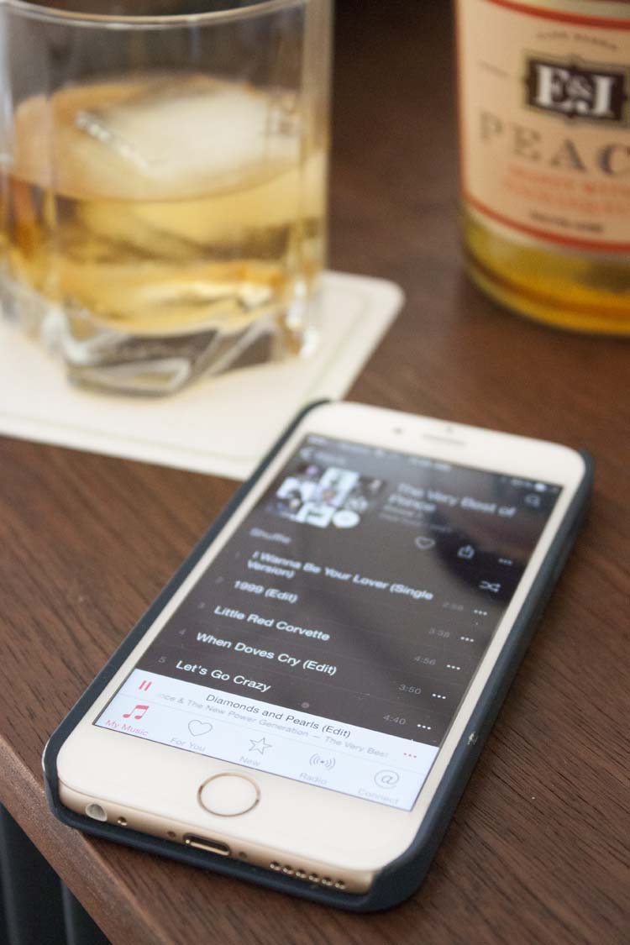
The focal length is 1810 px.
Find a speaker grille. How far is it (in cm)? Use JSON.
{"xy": [306, 875], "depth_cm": 30.5}
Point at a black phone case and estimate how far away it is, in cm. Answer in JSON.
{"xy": [447, 790], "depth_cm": 31.3}
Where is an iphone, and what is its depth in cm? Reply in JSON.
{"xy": [328, 656], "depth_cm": 34.1}
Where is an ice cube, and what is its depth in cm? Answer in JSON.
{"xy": [190, 136], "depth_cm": 42.0}
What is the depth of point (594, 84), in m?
0.407
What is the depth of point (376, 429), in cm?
40.2
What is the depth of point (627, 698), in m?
0.346
